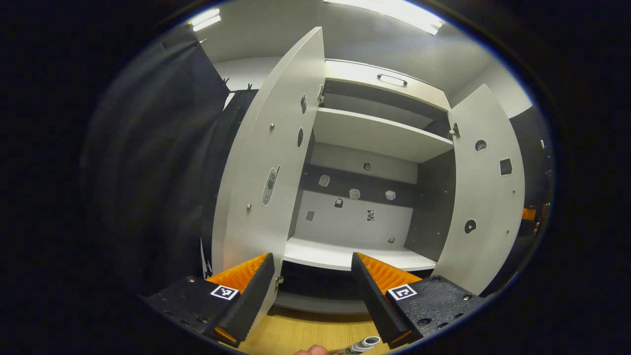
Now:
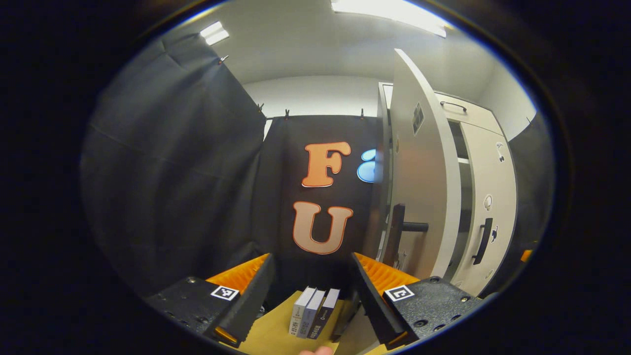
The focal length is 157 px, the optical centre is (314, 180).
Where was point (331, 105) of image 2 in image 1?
hidden
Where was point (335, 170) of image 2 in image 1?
hidden
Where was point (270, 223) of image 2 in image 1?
[218, 186]
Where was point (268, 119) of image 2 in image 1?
[231, 92]
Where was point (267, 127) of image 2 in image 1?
[228, 99]
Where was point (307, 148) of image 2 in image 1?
hidden
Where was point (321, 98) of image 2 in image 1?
hidden
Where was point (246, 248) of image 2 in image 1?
[196, 211]
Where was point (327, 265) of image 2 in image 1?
hidden
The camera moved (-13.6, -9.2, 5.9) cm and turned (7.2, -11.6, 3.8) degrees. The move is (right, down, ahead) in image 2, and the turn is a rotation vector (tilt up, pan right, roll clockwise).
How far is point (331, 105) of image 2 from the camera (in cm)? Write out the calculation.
Match in image 1: hidden, so can't triangulate
Estimated depth ~ 185.6 cm
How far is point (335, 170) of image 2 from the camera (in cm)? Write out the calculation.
Match in image 1: hidden, so can't triangulate
Estimated depth ~ 88.6 cm
